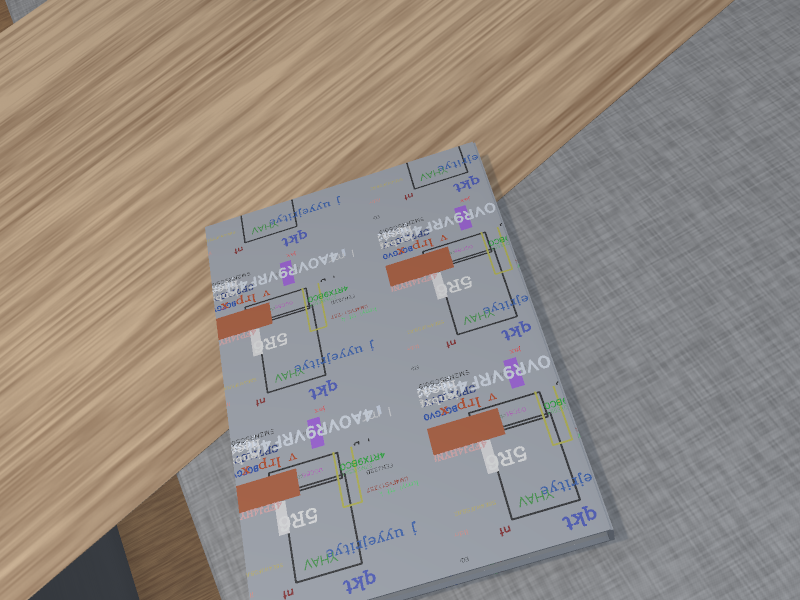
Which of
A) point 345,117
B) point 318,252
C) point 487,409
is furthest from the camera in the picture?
point 345,117

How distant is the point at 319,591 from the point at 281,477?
5.2 cm

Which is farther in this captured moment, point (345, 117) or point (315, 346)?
point (345, 117)

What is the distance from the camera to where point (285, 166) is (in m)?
0.514

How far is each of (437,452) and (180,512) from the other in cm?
102.4

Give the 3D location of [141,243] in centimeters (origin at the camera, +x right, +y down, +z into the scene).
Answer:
(-13.4, -2.9, 50.7)

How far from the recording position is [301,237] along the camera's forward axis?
18.47 inches

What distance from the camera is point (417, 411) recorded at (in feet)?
1.326

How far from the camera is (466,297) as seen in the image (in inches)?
16.90

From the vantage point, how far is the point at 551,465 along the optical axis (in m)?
0.378

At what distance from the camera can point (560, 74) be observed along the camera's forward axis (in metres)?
0.506

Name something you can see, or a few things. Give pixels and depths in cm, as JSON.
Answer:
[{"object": "book", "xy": [392, 391], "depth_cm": 41.2}]

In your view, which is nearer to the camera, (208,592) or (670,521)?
(670,521)

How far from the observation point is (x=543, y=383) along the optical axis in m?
0.398

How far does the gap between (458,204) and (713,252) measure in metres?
0.117

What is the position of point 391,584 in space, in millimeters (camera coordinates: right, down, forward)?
(-3, 107, 367)

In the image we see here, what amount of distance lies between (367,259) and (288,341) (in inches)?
2.10

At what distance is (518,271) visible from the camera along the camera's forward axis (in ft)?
1.413
